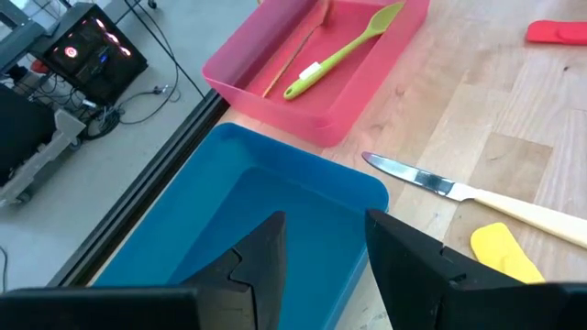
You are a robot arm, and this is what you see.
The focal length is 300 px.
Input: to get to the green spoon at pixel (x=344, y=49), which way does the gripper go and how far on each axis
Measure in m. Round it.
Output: 0.05 to the right, 0.07 up, 0.30 forward
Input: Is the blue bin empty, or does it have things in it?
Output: The visible part of the blue bin is empty.
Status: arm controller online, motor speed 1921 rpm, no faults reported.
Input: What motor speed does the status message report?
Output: 1921 rpm
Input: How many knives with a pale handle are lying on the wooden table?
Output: One
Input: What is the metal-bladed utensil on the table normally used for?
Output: Cutting or spreading food
